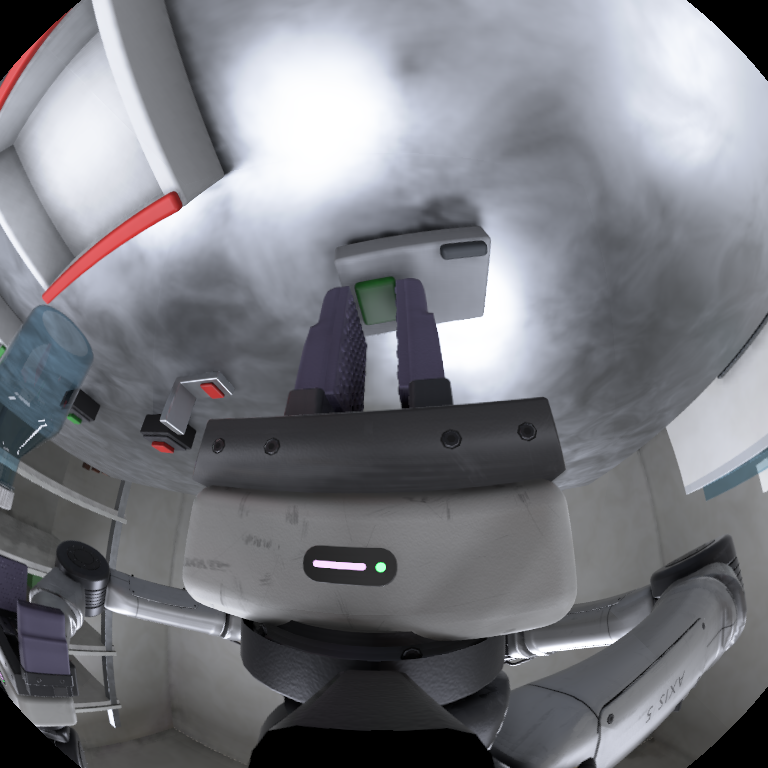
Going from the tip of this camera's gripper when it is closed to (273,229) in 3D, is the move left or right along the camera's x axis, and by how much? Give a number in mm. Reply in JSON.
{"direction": "left", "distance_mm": 50}

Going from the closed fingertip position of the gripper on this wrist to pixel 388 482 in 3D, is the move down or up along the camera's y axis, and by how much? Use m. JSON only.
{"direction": "down", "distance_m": 0.051}

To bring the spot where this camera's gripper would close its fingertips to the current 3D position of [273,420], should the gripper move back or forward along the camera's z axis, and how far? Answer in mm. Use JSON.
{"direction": "back", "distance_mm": 55}

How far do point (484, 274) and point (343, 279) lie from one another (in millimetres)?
64

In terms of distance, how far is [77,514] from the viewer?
1647 millimetres

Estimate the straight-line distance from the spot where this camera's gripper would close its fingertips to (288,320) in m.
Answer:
0.069

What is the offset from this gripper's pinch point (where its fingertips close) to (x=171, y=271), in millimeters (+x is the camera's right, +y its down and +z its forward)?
(-121, -35, 3)

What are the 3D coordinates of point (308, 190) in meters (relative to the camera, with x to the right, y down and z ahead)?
(-0.032, -0.082, 0.104)

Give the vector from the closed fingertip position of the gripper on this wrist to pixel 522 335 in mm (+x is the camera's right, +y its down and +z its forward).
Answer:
(92, -1, 47)

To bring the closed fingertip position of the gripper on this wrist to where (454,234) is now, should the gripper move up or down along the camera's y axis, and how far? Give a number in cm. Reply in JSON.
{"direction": "up", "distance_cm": 3.4}

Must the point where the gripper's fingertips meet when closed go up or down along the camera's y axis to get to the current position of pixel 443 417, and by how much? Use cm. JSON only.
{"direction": "down", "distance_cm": 3.8}

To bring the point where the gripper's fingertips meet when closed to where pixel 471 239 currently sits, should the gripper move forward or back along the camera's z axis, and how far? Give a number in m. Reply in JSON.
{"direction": "back", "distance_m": 0.018}

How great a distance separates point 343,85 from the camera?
67 millimetres

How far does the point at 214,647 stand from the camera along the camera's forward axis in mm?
2157

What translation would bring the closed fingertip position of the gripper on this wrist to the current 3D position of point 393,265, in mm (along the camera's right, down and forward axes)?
(6, -20, -11)

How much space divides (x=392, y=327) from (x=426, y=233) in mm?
50

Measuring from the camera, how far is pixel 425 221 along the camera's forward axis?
11.7cm

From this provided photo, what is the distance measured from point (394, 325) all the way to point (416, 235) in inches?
1.85

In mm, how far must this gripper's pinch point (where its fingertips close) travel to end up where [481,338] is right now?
82

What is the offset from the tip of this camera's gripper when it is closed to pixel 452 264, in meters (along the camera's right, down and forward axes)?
(0.032, -0.022, -0.009)
